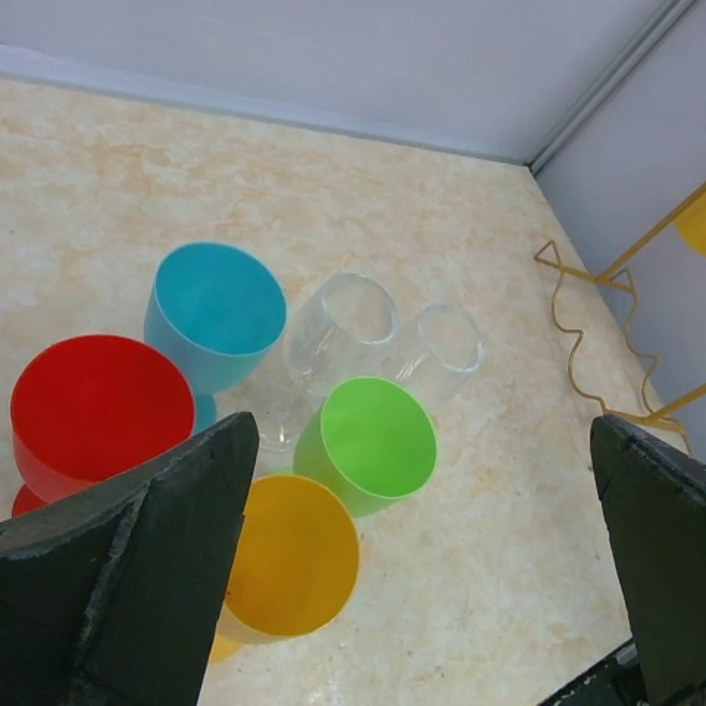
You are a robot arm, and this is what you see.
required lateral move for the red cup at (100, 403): left
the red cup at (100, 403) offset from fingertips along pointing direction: 10.8 centimeters
